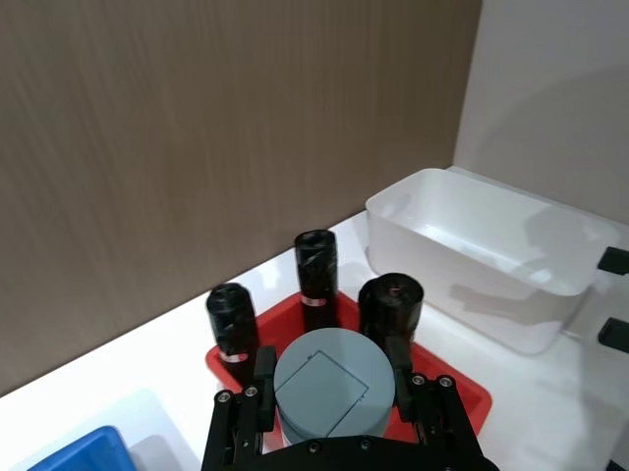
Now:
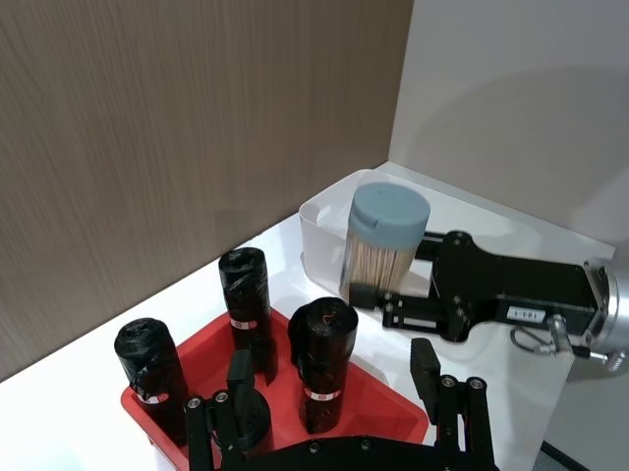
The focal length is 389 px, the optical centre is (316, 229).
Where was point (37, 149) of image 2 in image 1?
[147, 141]
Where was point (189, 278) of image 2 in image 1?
[261, 266]
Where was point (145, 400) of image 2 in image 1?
[228, 358]
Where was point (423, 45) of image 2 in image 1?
[491, 48]
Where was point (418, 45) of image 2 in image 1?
[486, 49]
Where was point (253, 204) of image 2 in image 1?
[321, 201]
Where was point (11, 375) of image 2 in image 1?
[114, 338]
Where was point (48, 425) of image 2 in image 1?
[143, 381]
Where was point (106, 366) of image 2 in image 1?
[189, 335]
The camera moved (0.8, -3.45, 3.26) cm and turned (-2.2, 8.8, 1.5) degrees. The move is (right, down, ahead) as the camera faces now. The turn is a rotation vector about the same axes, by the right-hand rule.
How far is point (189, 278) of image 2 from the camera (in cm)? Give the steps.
Match in image 1: (261, 266)
Lens distortion: small
With the camera's turn undone = (261, 266) rotated by (2.2, -8.8, -1.5) degrees = (199, 254)
Disparity in y = 254 - 278 = -24 px
Pixels from centre = 254 - 229 = 25 px
Depth = (focal length * move down - pixels from centre * move ahead) / disparity = (389 * (-3.45) - 25 * 3.26) / (-24) = (-1342.05 - 81.5) / (-24) = -1423.55 / (-24) = 59.3 cm
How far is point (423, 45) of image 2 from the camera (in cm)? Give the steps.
Match in image 1: (491, 48)
Lens distortion: small
With the camera's turn undone = (491, 48) rotated by (2.2, -8.8, -1.5) degrees = (421, 36)
Disparity in y = 36 - 45 = -9 px, too small to triangulate
Depth ≈ 77.4 cm
